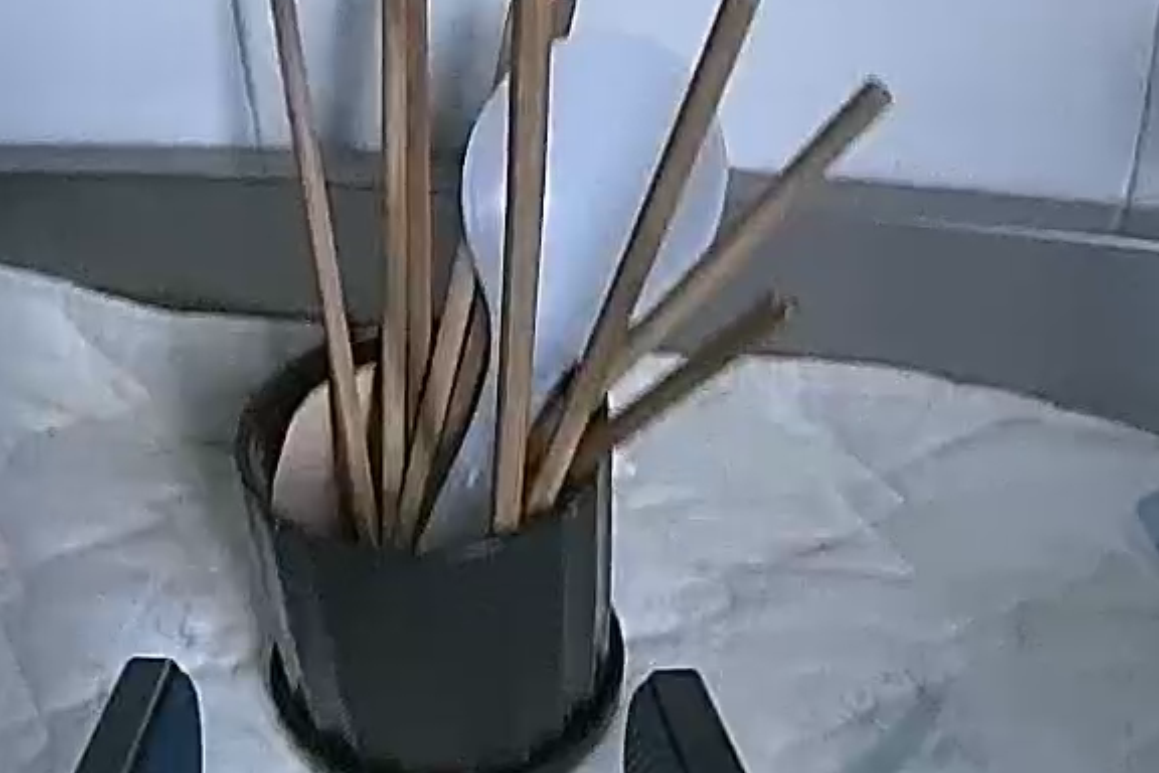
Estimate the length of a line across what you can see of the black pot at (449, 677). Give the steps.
Real span ≈ 9.6 cm
Opposite edges: (265, 587), (610, 562)
Span in pixels = √((610 - 265)² + (587 - 562)²) = 346 px
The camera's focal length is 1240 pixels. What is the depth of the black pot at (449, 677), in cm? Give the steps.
Depth = focal length · real span / span in pixels = 1240 · 9.6 / 346 = 34.4 cm
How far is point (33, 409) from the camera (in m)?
0.536
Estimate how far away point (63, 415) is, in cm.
53.4
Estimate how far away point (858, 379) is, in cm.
42.8
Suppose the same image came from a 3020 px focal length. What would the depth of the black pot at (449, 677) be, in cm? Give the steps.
Depth = focal length · real span / span in pixels = 3020 · 9.6 / 346 = 83.8 cm
